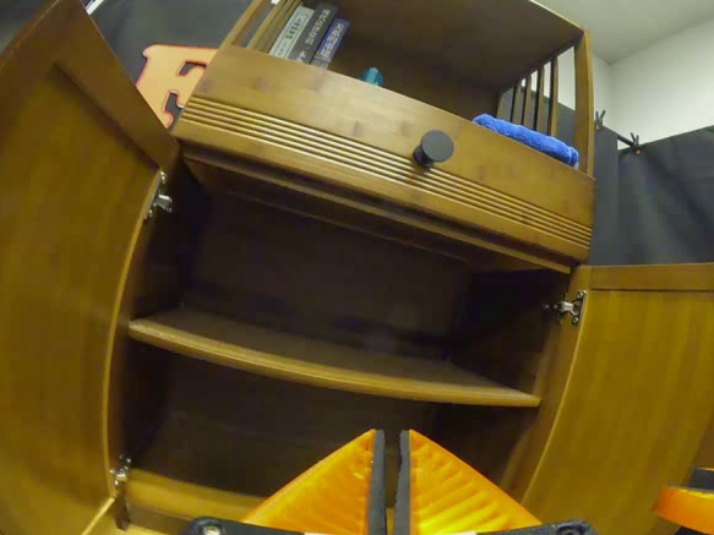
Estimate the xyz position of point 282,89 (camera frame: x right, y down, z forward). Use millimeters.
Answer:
(-80, -199, 352)

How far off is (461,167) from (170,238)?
349mm

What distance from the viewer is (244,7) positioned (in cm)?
79.0

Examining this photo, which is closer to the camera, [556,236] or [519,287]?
[556,236]

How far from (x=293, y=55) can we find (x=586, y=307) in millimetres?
595

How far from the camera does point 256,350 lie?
422 millimetres

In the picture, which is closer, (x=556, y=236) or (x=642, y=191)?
(x=556, y=236)

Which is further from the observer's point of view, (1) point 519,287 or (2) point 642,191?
(2) point 642,191

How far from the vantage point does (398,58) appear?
733mm

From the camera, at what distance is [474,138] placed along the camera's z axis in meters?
0.386

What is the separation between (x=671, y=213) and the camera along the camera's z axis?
101.7 cm

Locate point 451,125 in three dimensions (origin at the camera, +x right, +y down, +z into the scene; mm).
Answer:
(98, -171, 382)

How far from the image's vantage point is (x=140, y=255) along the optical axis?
1.122 ft

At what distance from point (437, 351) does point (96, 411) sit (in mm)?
637

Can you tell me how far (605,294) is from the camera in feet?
1.150

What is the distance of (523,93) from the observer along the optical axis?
2.294 feet

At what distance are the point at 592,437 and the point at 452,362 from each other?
1.294 feet
